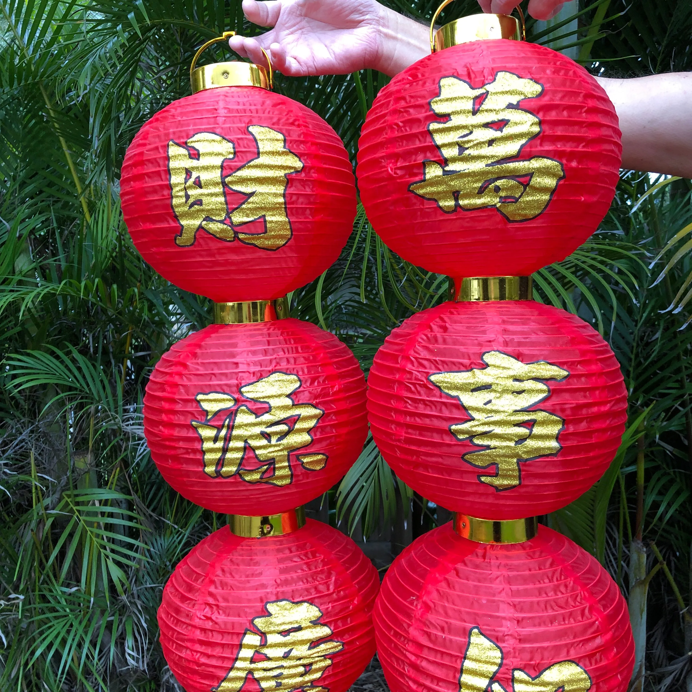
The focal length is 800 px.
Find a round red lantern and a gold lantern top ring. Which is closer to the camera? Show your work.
Round red lantern: at (489, 155), depth ≈ 72.5 cm
Gold lantern top ring: at (229, 70), depth ≈ 86.5 cm
Comparison: 72.5 < 86.5
Closer: round red lantern
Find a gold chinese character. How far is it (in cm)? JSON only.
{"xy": [488, 150], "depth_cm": 72.4}
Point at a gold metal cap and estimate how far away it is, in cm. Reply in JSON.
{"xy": [476, 30], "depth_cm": 77.4}
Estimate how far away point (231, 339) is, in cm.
85.9
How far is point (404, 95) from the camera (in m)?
0.766
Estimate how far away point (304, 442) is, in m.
0.833
